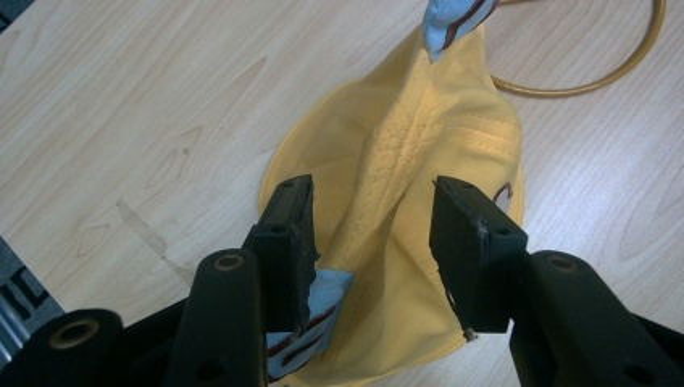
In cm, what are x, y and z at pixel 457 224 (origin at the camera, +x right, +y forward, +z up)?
(2.8, 8.6, -0.8)

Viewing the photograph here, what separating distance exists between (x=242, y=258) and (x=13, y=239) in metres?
0.30

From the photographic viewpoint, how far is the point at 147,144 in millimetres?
269

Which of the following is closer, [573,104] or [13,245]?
[573,104]

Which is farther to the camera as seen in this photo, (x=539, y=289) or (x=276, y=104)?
(x=276, y=104)

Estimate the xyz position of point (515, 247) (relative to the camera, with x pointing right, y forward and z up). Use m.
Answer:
(0.036, 0.073, -0.011)

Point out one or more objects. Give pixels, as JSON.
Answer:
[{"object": "hat", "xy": [420, 200]}]

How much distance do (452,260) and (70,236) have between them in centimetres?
29.2

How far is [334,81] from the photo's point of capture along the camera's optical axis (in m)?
0.26

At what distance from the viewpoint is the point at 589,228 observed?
0.736 feet

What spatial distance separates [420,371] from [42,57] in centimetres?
38.4

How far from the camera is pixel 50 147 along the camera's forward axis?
0.28m

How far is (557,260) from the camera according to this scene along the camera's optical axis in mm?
70

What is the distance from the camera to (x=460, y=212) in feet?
0.28

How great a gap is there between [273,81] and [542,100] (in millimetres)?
194

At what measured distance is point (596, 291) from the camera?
0.06 metres

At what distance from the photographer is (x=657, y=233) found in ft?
0.72

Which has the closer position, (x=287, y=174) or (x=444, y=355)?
(x=444, y=355)
